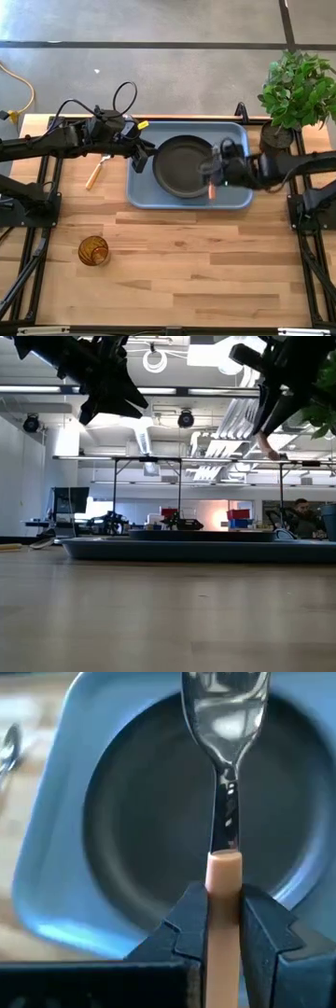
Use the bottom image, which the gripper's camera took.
Tell me the distance from the viewpoint to the fork at (224,726). Roughly is fine.
100 millimetres
Distance from camera to point (28,898): does it exceed 800 millimetres?
nope
I'd like to know the distance between the fork at (224,726) and point (227,918). Roughly is fine.
61 millimetres
Please compute the straight-line distance between point (12,766) and point (302,918). Roughly is fine.
432 millimetres
what depth is point (302,918) at
Roughly is fine.
260 millimetres
